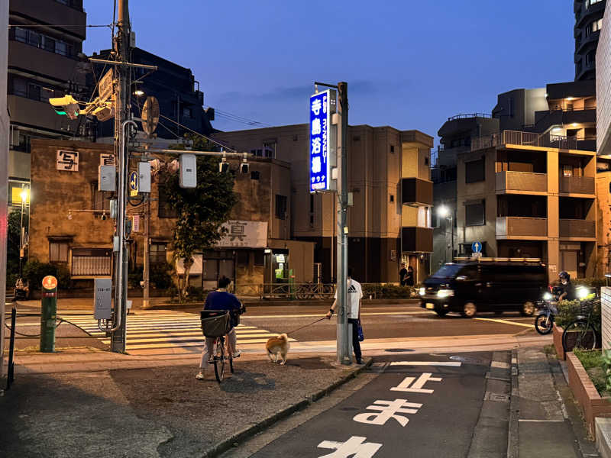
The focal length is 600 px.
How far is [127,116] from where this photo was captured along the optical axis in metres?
14.7

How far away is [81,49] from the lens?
50.5 meters

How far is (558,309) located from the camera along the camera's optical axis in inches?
595

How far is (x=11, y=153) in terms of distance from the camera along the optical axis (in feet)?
139

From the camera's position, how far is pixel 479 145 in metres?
47.9

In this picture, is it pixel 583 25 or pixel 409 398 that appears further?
pixel 583 25

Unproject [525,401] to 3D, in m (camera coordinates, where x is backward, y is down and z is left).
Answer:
(-9.47, 2.72, -3.46)

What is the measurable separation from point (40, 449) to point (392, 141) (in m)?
37.3

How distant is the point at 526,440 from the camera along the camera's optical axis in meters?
7.19

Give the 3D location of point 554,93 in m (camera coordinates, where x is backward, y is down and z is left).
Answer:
(-55.62, -12.50, -22.99)

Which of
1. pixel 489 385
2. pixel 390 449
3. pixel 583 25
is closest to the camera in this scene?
pixel 390 449

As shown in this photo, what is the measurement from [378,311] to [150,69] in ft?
50.2

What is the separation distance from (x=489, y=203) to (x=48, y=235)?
31.1m

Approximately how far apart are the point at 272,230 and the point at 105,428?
30719 mm

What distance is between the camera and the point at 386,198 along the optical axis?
40.9 metres

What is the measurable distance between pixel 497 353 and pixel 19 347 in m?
11.7

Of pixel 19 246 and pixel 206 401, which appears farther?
pixel 19 246

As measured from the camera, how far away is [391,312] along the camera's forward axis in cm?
2608

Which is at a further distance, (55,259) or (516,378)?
(55,259)

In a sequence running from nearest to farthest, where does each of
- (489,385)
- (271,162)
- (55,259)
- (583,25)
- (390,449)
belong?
(390,449) < (489,385) < (55,259) < (271,162) < (583,25)

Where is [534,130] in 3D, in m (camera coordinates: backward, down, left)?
(-56.91, -9.26, -21.58)

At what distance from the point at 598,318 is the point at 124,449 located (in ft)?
30.8

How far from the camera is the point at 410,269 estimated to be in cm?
3978
